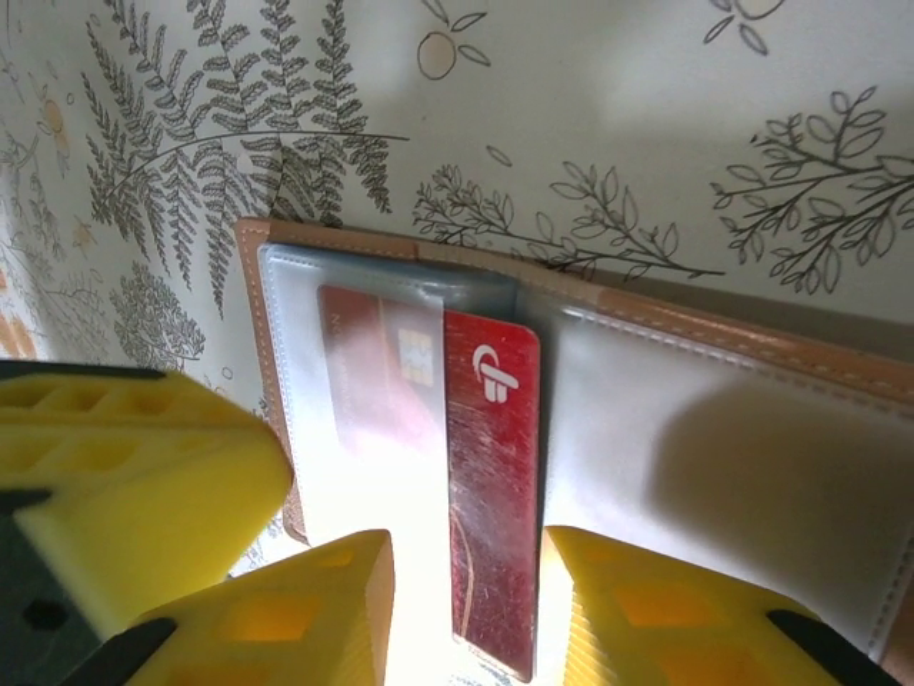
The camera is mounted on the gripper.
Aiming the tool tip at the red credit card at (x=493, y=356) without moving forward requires 0.005 m to the right and 0.028 m up.
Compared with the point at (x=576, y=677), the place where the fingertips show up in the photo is higher.
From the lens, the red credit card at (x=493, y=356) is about 0.099 m away.
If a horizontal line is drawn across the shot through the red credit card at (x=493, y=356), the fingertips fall below it.
